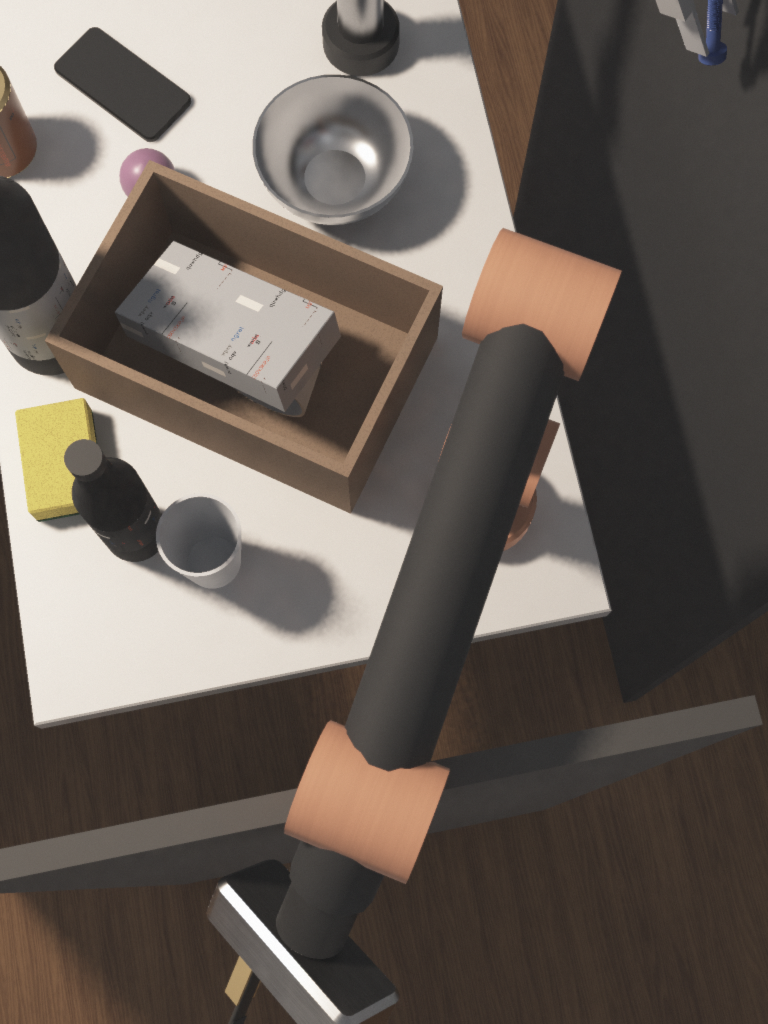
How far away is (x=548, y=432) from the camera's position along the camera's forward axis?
1060 millimetres

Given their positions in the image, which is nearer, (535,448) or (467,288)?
(535,448)

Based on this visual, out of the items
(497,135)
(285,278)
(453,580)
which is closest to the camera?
(453,580)

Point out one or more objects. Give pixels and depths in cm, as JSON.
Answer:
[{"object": "bottle", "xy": [113, 501], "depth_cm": 109.1}, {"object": "bolt", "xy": [714, 35], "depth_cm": 107.2}]

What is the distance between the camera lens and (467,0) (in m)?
2.440

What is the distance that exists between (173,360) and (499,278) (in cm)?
55.1

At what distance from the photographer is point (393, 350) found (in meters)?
1.301

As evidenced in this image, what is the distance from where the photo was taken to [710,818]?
2.049 m

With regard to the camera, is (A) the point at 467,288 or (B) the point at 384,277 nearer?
(B) the point at 384,277

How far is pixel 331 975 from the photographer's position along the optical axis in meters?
0.847

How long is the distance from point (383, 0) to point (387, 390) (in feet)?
1.424

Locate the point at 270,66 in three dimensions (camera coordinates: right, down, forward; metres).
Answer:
(-0.120, -0.470, 1.389)

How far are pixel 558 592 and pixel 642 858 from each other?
3.103 ft

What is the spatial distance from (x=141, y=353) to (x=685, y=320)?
574 mm

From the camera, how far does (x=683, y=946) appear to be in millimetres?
1999

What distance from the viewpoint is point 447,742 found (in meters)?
2.079

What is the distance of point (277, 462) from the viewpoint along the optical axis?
1.204 meters

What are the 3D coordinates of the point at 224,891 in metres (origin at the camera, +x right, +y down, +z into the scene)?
(-0.107, 0.254, 0.883)
